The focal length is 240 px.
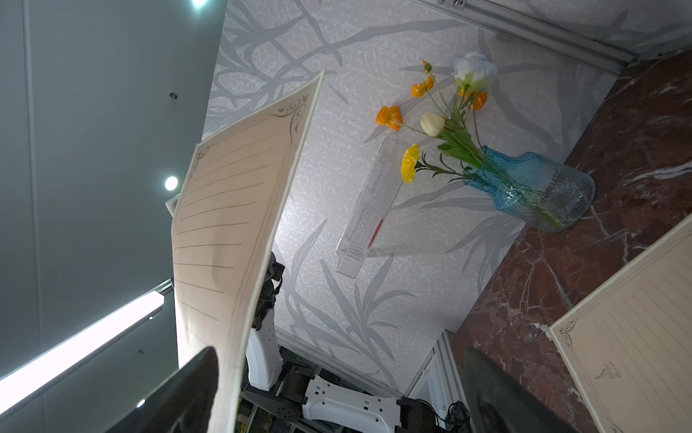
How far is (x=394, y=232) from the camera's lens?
2.371 feet

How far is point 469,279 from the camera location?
0.71 m

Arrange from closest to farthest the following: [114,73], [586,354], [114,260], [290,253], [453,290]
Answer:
1. [586,354]
2. [453,290]
3. [290,253]
4. [114,73]
5. [114,260]

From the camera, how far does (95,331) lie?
627 mm

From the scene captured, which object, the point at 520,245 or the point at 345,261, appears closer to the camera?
the point at 520,245

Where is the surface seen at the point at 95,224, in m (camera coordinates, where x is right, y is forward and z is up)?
(-1.512, 1.513, -0.039)

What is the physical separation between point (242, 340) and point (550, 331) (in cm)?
50.6

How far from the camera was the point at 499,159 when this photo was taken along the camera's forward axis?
0.47 m

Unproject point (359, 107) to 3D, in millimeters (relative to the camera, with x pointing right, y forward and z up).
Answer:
(59, 657, 278)

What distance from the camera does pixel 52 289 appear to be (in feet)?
4.61

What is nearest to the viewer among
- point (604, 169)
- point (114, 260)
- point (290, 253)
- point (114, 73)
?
point (604, 169)

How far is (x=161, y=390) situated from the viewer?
0.07 m

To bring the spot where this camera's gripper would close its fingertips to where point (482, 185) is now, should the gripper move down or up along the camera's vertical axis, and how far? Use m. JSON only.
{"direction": "up", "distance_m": 0.112}

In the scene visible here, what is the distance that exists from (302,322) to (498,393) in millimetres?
863

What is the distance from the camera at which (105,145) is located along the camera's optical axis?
1.41 metres

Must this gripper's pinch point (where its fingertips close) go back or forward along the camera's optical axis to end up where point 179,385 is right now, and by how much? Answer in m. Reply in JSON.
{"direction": "back", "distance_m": 0.022}

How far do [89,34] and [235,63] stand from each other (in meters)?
1.11

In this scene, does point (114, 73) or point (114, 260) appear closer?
point (114, 73)

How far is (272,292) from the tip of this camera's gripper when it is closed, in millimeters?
378

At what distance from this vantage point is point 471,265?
69.6 cm

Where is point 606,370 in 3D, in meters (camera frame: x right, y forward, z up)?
(0.350, 0.317, -0.185)

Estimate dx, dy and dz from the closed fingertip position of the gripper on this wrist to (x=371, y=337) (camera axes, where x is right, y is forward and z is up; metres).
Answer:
(0.111, 0.729, -0.325)

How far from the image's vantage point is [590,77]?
21.20 inches

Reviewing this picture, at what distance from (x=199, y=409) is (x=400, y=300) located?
2.470 feet

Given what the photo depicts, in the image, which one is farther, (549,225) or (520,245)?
(520,245)

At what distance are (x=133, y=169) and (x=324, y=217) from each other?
5.239 ft

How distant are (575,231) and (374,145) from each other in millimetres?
458
